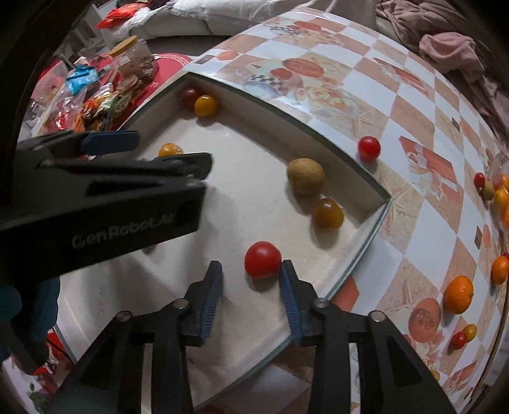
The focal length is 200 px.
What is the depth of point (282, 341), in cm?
9.0
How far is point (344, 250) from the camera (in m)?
0.125
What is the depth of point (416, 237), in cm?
12.2
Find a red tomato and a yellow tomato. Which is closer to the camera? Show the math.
Red tomato: pixel (262, 260), depth ~ 11.1 cm
Yellow tomato: pixel (170, 149), depth ~ 13.9 cm
Comparison: 11.1 < 13.9
Closer to the camera: red tomato
